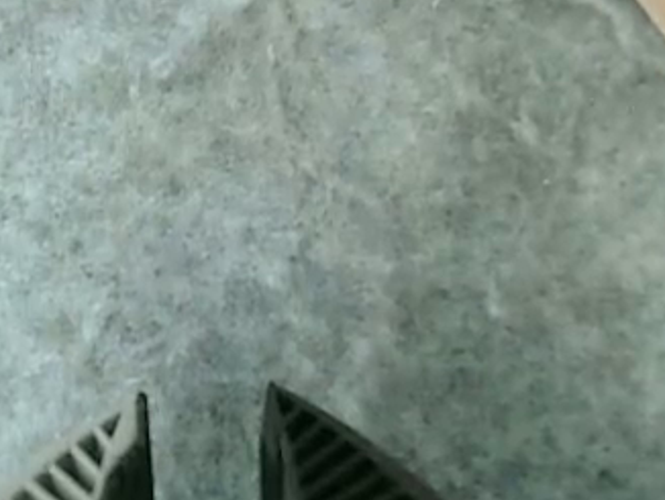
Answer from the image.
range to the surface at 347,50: 15.5 cm.
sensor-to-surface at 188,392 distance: 14.3 cm.
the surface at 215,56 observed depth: 15.3 cm.
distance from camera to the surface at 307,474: 11.0 cm.
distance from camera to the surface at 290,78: 15.3 cm.
